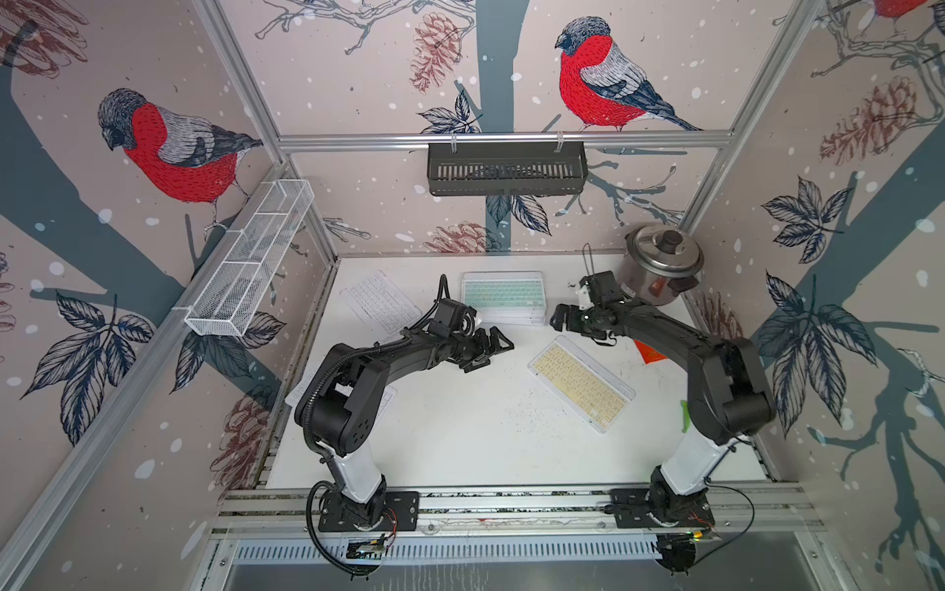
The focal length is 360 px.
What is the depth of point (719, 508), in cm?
76.0
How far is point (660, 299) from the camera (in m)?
1.069
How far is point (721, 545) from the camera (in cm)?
70.0
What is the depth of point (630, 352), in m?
0.994
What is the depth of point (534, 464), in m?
0.819
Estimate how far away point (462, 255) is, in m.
1.269
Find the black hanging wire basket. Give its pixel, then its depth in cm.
(486, 173), 106.7 cm
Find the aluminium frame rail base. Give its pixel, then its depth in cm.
(783, 510), 76.1 cm
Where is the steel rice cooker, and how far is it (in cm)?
(662, 253), 96.6 cm
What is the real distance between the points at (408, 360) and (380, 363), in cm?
9.3
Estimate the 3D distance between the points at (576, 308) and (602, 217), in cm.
44.0
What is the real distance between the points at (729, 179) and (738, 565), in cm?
91.2
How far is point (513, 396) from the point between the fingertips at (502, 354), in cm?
11.3
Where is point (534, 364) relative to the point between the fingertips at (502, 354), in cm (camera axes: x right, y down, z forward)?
9.1, 3.9, 6.2
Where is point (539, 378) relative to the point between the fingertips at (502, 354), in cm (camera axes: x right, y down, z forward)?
10.1, 7.1, 3.8
